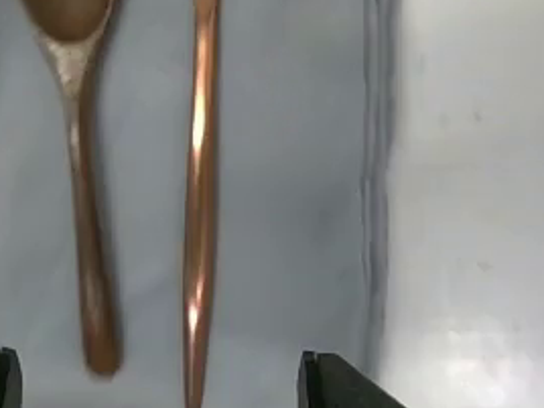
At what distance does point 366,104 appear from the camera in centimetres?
24.6

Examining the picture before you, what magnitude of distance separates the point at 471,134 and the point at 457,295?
0.052 m

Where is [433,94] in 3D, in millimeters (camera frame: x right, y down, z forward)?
(47, -32, 246)

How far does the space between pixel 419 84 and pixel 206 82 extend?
0.063 metres

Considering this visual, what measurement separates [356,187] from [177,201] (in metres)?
0.056

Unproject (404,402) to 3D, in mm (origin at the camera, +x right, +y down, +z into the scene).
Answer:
(45, 68, 273)

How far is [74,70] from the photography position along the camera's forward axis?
0.238 metres

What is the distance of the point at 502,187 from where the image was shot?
0.830 feet

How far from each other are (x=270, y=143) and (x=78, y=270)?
0.245 ft

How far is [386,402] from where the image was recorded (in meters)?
0.117

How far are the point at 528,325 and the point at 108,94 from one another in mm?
153

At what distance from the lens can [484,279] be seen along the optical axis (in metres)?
0.261

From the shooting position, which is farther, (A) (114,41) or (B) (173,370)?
(B) (173,370)

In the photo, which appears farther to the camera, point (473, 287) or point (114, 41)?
point (473, 287)

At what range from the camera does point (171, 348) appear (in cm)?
26.7

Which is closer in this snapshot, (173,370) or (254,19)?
(254,19)

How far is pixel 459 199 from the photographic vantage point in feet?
0.834

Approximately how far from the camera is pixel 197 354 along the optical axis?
0.265 m

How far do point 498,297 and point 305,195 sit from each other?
0.071 meters

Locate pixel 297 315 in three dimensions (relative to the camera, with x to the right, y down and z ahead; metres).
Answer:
(0.008, 0.037, 0.263)

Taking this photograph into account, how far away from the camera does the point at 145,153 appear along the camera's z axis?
0.820 feet
